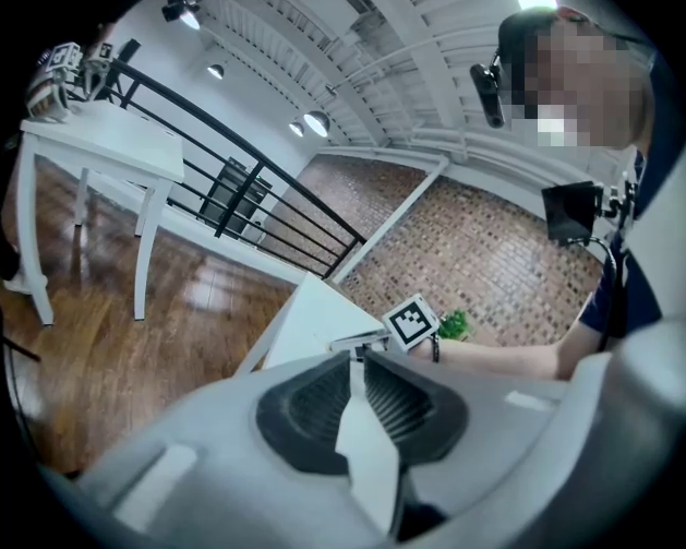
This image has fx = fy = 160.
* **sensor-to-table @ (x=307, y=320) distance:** 0.34 m
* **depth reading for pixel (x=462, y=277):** 1.32 m
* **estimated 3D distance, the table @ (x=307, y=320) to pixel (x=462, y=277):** 1.54 m
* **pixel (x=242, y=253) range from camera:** 1.54 m
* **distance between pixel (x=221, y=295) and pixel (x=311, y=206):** 3.17 m
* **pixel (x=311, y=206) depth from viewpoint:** 3.72 m
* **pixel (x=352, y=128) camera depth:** 3.22 m
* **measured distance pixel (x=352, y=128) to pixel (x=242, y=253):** 3.98 m
